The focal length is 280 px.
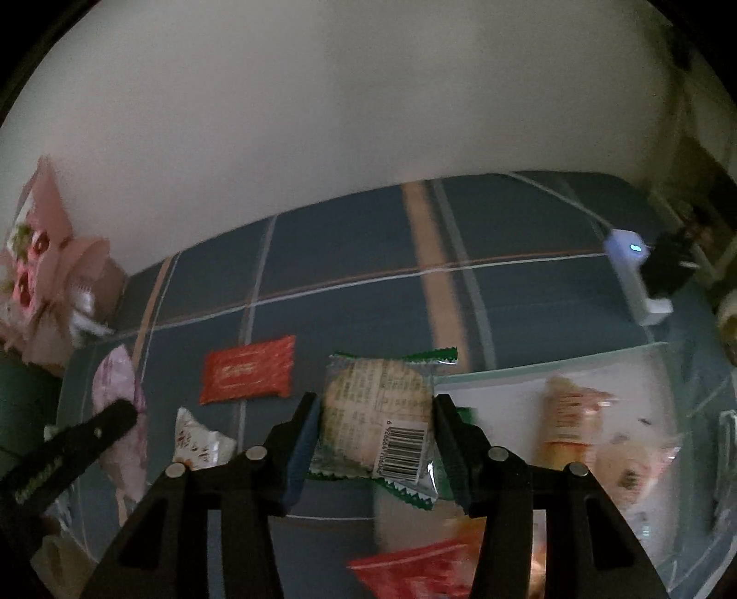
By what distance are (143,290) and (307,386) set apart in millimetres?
410

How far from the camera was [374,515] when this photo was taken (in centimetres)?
19.0

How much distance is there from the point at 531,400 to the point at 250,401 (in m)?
0.260

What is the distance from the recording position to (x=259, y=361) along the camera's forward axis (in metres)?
0.264

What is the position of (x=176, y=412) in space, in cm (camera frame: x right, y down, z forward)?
(-23.5, 10.6, 26.8)

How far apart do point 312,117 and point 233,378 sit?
314mm

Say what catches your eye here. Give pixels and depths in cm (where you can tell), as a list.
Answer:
- clear-wrapped round biscuit (376, 417)
- blurred tray (501, 382): 21.4 cm

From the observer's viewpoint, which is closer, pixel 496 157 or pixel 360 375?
pixel 360 375

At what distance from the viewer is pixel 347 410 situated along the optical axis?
109mm

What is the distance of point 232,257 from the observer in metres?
0.364

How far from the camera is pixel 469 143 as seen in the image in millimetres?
310

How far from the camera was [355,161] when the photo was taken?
0.331m

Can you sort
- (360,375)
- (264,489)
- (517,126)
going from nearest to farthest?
(264,489) → (360,375) → (517,126)

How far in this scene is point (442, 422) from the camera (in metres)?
0.093

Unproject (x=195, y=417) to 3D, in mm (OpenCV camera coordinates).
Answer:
(-197, 104, 260)

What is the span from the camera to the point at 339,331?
0.273 m

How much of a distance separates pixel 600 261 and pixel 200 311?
511mm

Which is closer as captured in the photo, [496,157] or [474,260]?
[474,260]
